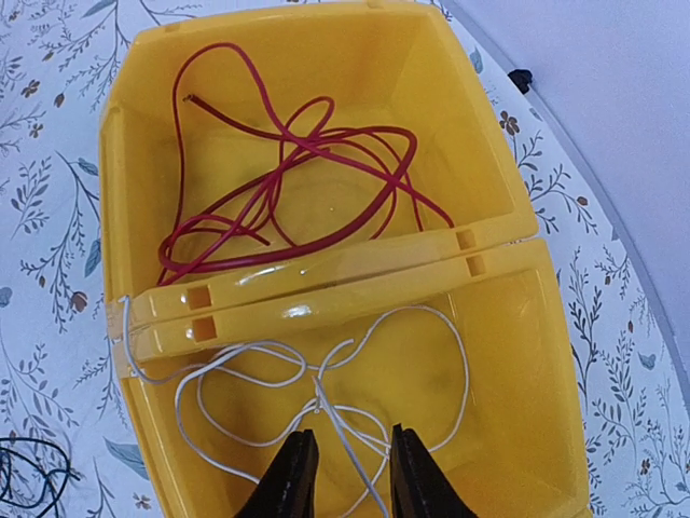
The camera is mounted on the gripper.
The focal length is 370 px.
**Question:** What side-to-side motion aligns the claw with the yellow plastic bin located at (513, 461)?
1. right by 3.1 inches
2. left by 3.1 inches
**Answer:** 1

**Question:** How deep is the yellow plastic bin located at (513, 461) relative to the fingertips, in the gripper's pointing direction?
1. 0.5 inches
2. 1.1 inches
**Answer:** 2

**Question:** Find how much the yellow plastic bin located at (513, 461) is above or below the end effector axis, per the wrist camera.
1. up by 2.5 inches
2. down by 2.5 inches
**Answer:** 2

